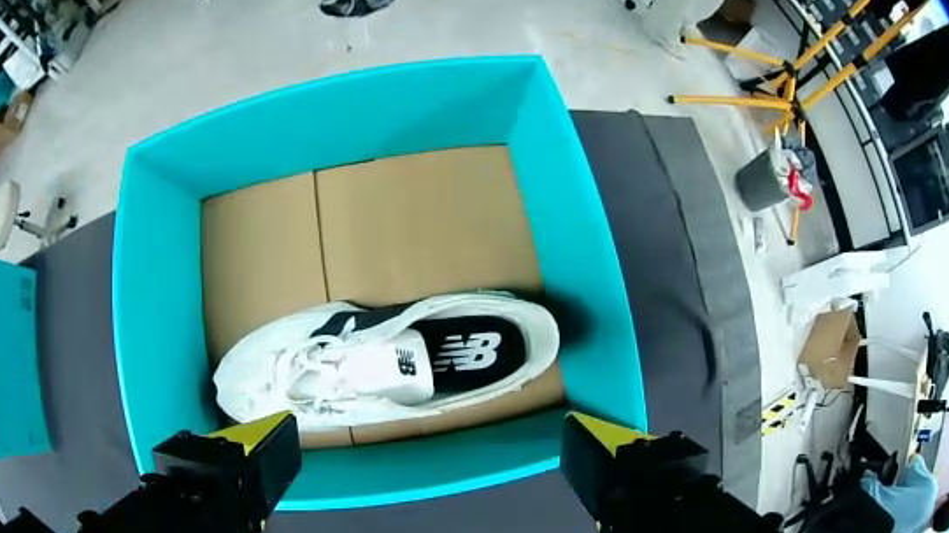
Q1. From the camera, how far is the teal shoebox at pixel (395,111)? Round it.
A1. Approximately 29 centimeters.

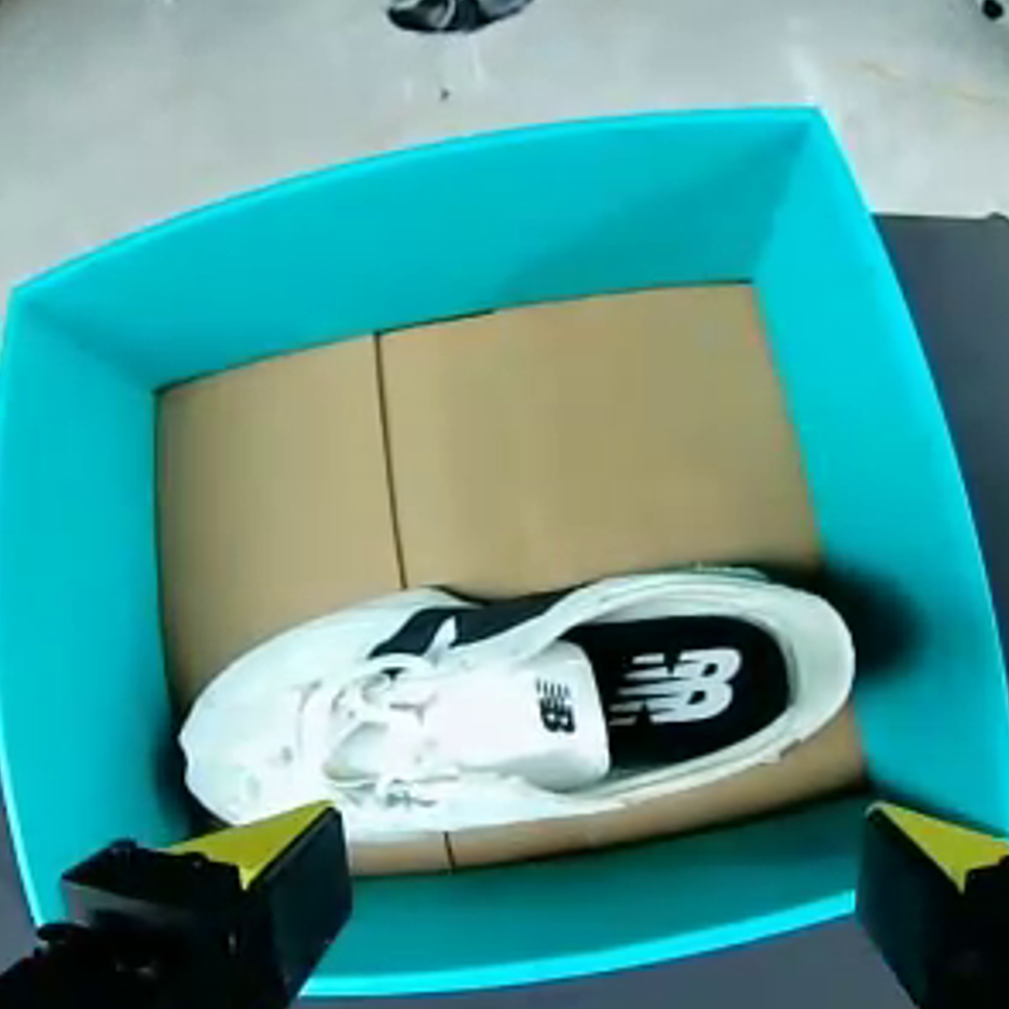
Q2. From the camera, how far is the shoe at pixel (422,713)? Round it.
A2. Approximately 26 centimeters.

